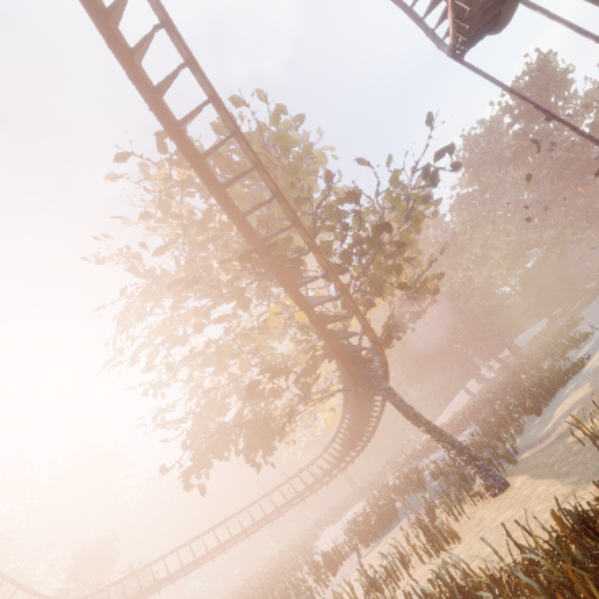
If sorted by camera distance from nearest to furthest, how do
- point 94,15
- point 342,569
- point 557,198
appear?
1. point 94,15
2. point 342,569
3. point 557,198

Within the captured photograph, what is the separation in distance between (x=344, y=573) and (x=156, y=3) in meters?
22.0

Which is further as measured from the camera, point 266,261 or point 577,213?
point 577,213

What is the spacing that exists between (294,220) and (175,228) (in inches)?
295

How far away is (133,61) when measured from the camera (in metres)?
11.6

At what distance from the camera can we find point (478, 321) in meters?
67.7

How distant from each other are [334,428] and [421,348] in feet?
95.5

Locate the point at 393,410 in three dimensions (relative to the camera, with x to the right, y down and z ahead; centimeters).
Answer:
(1339, 1589, 5917)

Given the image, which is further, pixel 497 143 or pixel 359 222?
pixel 497 143

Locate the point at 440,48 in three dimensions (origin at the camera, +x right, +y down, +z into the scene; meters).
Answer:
(5.01, -8.69, 15.53)

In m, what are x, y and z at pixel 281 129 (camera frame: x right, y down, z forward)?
(-0.58, -6.60, 17.97)

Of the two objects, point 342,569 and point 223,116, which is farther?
point 342,569

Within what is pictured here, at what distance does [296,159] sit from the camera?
18521 mm

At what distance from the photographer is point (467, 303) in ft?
187

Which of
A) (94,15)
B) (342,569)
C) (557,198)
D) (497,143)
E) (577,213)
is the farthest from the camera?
(497,143)

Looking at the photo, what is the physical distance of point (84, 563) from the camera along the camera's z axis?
37.1 m

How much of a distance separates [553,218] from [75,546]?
291 ft

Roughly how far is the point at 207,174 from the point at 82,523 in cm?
6486

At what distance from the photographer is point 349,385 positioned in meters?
20.8

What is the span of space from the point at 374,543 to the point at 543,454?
33.0 feet

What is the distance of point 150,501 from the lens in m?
67.5

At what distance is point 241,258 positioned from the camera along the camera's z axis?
12.4 metres

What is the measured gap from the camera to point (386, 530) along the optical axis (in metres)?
21.8
